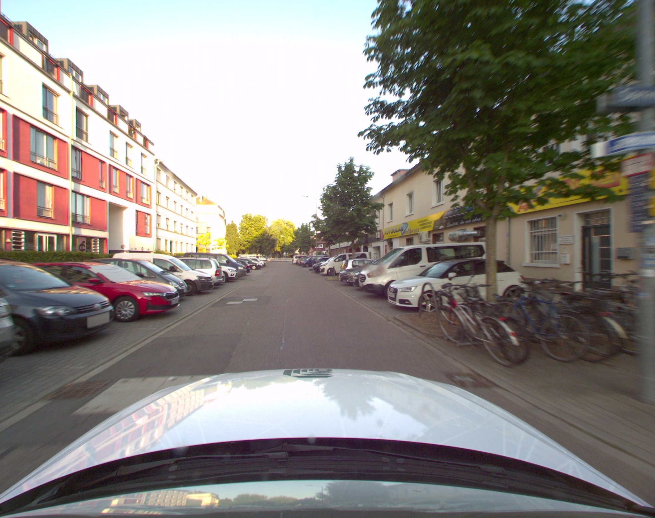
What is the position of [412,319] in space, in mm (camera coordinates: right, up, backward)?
(2060, -1481, -7689)

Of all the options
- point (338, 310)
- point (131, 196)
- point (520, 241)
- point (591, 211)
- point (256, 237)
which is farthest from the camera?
point (256, 237)

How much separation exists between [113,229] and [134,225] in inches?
80.9

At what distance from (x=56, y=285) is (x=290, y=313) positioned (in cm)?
546

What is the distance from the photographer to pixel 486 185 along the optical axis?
736 cm

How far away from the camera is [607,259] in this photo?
989 cm

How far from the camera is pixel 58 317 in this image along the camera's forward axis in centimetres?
477

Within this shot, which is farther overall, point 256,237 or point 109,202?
point 256,237

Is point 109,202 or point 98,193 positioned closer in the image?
point 98,193

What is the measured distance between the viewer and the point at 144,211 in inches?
1319

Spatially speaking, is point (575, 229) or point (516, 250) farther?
point (516, 250)

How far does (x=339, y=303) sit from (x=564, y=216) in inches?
323

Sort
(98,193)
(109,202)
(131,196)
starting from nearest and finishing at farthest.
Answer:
(98,193) → (109,202) → (131,196)

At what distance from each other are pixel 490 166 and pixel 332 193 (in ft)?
47.8

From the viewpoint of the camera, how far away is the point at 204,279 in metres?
12.9

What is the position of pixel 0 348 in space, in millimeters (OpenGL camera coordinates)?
(-3802, -1033, -3195)

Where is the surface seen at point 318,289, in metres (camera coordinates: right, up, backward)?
(-0.56, -1.57, -15.90)

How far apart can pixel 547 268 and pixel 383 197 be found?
19727 millimetres

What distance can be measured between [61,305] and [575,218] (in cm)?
1422

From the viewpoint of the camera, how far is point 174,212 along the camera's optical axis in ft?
147

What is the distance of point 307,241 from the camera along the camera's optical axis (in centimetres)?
5823

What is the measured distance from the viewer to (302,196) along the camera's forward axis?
112ft

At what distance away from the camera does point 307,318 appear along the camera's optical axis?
25.7 feet
